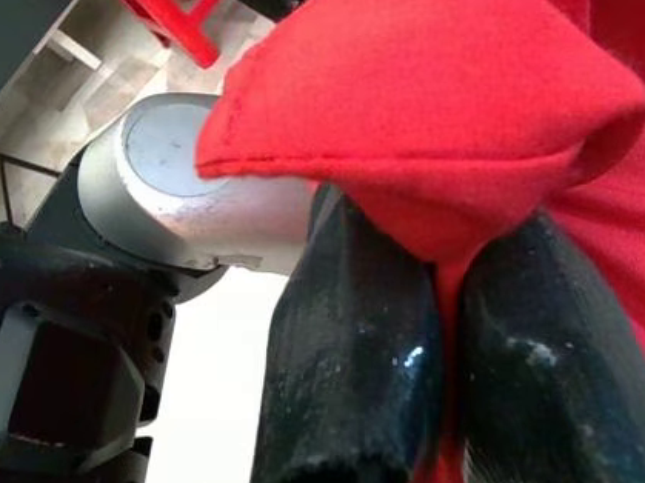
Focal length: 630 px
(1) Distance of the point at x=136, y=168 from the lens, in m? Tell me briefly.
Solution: The point at x=136, y=168 is at a depth of 0.263 metres.
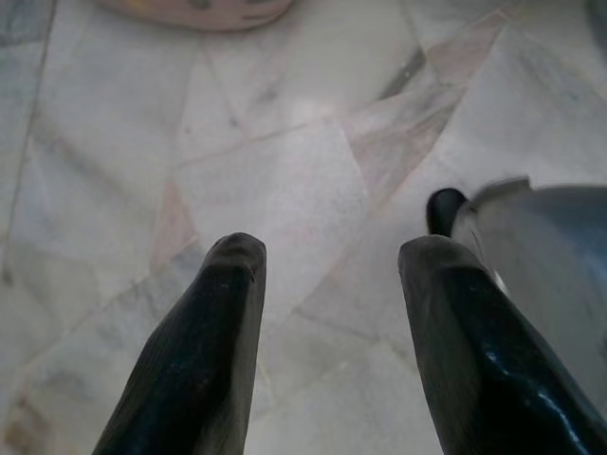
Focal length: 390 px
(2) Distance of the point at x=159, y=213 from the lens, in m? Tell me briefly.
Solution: The point at x=159, y=213 is at a depth of 0.659 metres.
